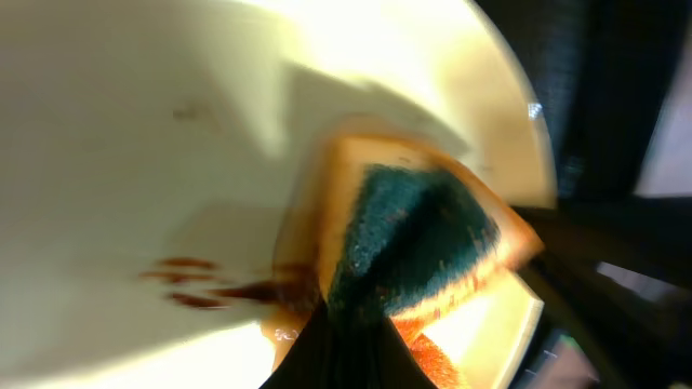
Prompt: Report the point-to-point distance between point <336, 305> and the sponge at <421, 233>.
[A] 46mm
[B] 29mm
Response: B

Prompt: In this image, is point <294, 191> over 200mm away from the camera?
[A] No
[B] Yes
Response: A

Prompt: Please tell me whether point <165, 67> or the sponge at <421, 233> is farther from the camera.
[A] point <165, 67>
[B] the sponge at <421, 233>
Response: B

Prompt: i need the depth for point <336, 305>
[A] 127mm
[B] 44mm
[C] 75mm
Response: C

Prompt: Pick the nearer of point <481, 141> and point <340, 225>.
[A] point <481, 141>
[B] point <340, 225>
Response: B

Prompt: How far is point <396, 293> located from point <340, 225>?
[A] 21mm
[B] 42mm
Response: A

